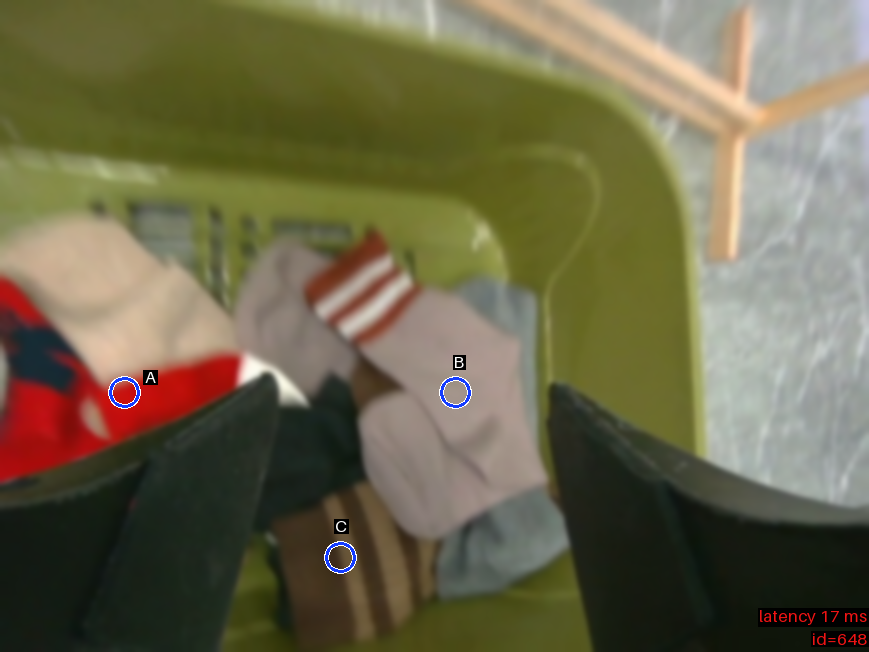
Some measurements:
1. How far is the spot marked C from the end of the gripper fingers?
160 millimetres
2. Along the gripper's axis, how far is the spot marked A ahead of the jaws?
45 millimetres
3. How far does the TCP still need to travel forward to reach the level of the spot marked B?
92 millimetres
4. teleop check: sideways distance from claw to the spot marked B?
Right by 18 millimetres
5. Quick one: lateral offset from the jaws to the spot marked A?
Left by 133 millimetres
